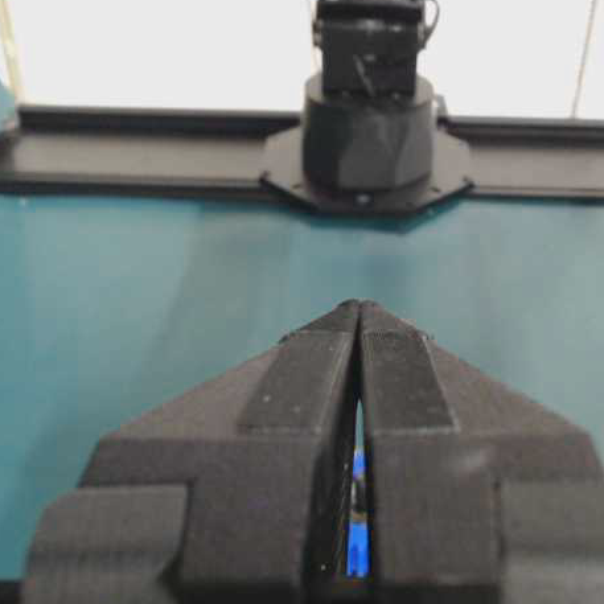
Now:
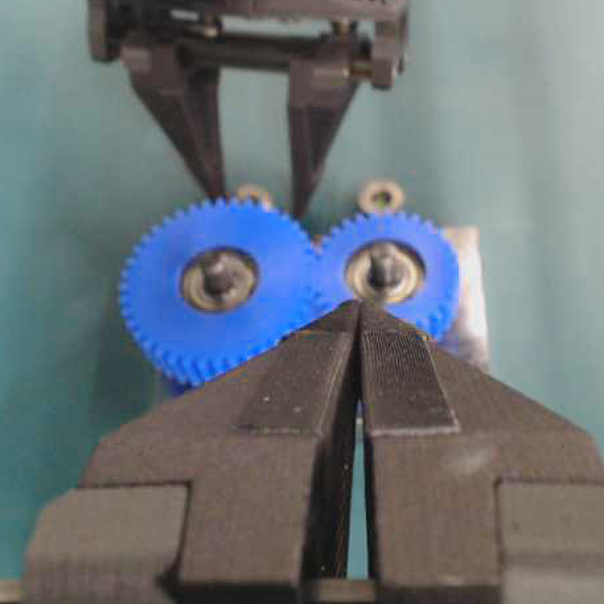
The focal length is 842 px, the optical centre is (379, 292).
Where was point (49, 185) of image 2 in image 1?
[91, 424]
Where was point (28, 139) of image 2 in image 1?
[79, 388]
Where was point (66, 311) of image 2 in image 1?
hidden
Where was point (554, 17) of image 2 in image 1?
[526, 322]
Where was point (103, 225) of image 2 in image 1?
hidden
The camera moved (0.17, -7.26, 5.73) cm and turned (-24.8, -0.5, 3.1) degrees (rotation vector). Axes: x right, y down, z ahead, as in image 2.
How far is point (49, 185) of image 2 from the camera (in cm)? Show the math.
Same point in image 1: (91, 424)
Lens distortion: small
Without the rotation = (91, 424) rotated by (24.8, 0.5, -3.1) degrees = (90, 69)
Shift in y = 69 - 185 = -116 px
Pixels from centre = 69 - 292 = -223 px
Depth = (focal length * move down - pixels from centre * move ahead) / shift = (842 * (-7.26) - (-223) * 5.73) / (-116) = (-6112.92 - (-1277.79)) / (-116) = -4835.13 / (-116) = 41.7 cm
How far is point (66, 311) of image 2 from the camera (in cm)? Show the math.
Same point in image 1: hidden, so can't triangulate
Depth by eye ≈ 37.9 cm
